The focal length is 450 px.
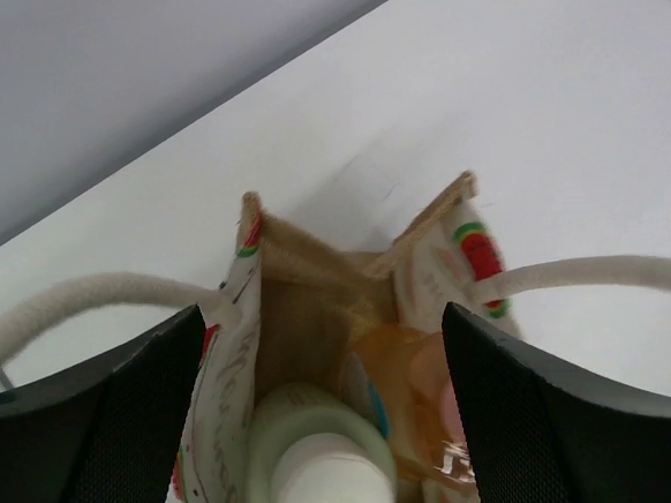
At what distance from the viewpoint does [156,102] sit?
0.358 m

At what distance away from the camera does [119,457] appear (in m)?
0.088

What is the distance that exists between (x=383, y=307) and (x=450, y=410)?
171 millimetres

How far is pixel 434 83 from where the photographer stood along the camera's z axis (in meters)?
0.421

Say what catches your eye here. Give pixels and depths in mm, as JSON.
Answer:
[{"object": "bag", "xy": [301, 292], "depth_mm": 329}]

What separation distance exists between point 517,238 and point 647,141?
0.178 meters

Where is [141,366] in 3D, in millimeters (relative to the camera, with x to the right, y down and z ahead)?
(-43, 25, 98)

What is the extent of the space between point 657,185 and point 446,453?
1.268ft

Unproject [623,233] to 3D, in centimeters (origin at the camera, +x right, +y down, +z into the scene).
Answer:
(25.7, -1.6, 40.4)

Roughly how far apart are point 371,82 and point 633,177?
10.20 inches

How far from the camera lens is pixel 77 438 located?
0.073m

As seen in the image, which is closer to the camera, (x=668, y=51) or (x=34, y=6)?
(x=34, y=6)

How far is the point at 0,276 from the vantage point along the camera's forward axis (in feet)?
1.064

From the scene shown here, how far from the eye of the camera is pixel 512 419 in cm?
9.2

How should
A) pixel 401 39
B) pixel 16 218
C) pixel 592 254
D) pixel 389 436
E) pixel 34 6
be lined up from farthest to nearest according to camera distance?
pixel 401 39
pixel 592 254
pixel 16 218
pixel 34 6
pixel 389 436

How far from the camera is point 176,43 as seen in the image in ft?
1.064

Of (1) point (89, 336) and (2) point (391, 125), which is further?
(2) point (391, 125)

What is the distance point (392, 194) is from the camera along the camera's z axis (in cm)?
38.4
